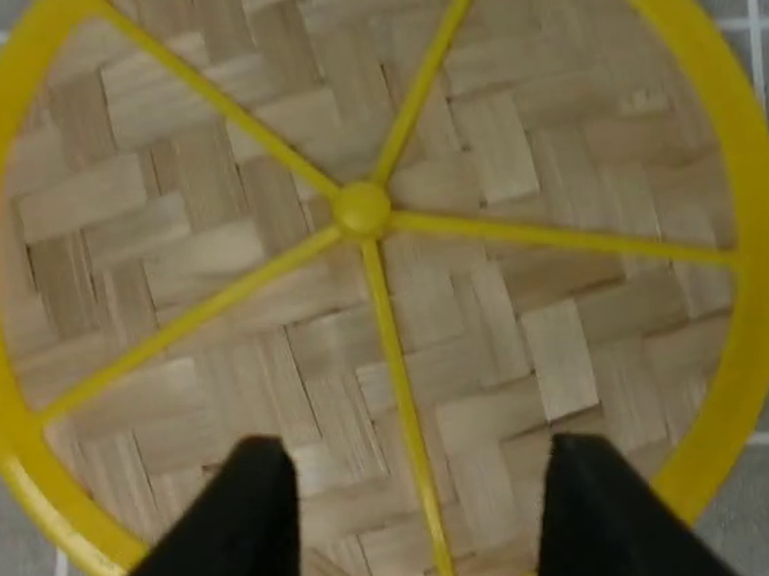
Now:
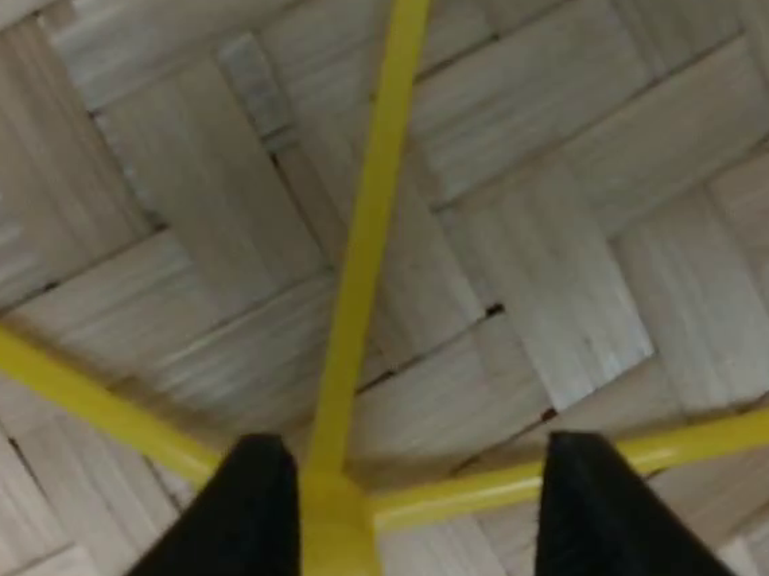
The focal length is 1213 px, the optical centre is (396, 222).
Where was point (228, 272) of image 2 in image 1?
[350, 119]
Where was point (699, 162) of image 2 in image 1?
[576, 114]
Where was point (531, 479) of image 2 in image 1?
[471, 232]
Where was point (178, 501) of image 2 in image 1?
[302, 216]
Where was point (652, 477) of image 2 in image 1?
[532, 254]
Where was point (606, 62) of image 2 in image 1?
[538, 62]
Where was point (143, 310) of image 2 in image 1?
[308, 128]
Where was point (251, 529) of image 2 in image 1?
on the gripper
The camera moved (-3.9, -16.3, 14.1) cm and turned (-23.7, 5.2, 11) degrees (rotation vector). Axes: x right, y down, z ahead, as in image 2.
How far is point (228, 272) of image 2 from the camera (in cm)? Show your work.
In image 1: (350, 119)
Lens distortion: small
Without the rotation = (350, 119) rotated by (23.7, -5.2, -11) degrees = (150, -414)
Parallax in y = -414 − 272 = -686 px
Pixels from centre = -414 − 222 = -636 px
Depth = (focal length × move down − pixels from centre × move ahead) ÷ parallax = (1213 × (-16.3) − (-636) × 14.1) ÷ (-686) = (-19771.9 − (-8967.6)) ÷ (-686) = -10804.3 ÷ (-686) = 15.7 cm
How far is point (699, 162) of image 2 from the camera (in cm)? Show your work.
In image 1: (576, 114)
Lens distortion: small
Without the rotation = (576, 114) rotated by (23.7, -5.2, -11) degrees = (401, -466)
Parallax in y = -466 − 162 = -628 px
Pixels from centre = -466 − 222 = -688 px
Depth = (focal length × move down − pixels from centre × move ahead) ÷ parallax = (1213 × (-16.3) − (-688) × 14.1) ÷ (-628) = (-19771.9 − (-9700.8)) ÷ (-628) = -10071.1 ÷ (-628) = 16.0 cm
